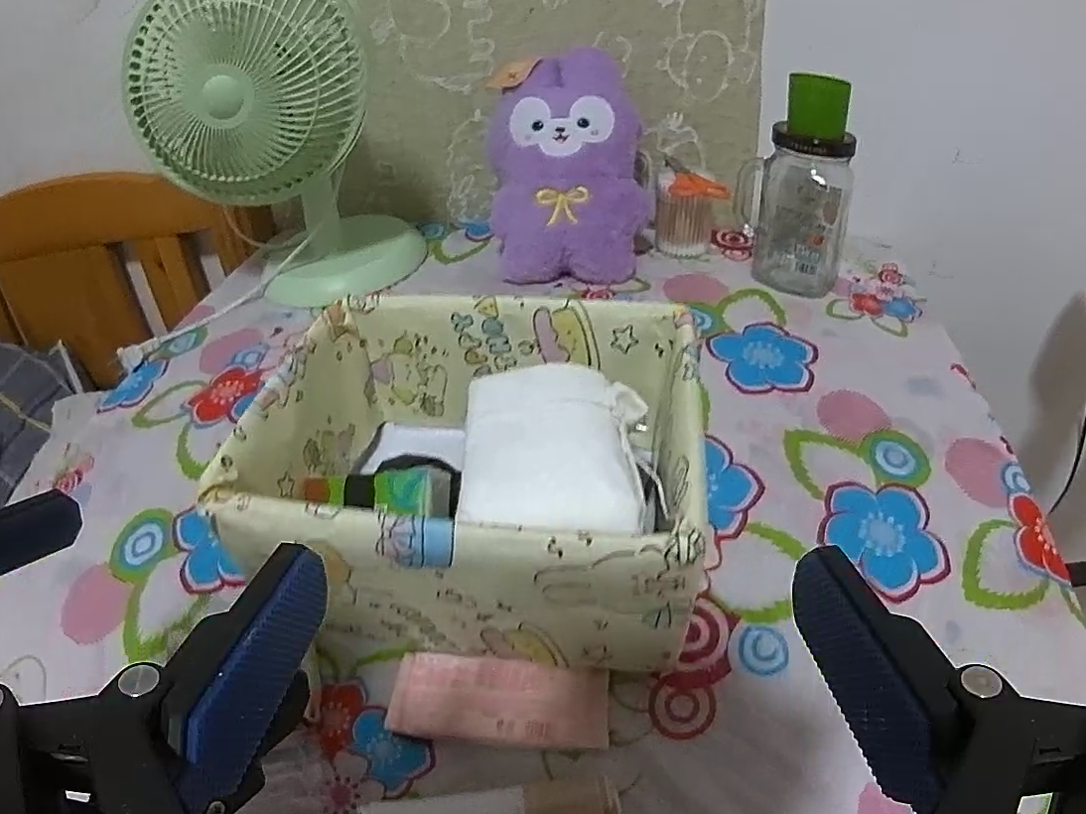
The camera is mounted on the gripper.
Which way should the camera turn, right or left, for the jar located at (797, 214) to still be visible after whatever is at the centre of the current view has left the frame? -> right
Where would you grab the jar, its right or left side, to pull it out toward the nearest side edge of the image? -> right
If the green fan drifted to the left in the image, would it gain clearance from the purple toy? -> yes
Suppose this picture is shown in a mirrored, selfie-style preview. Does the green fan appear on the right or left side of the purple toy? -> right
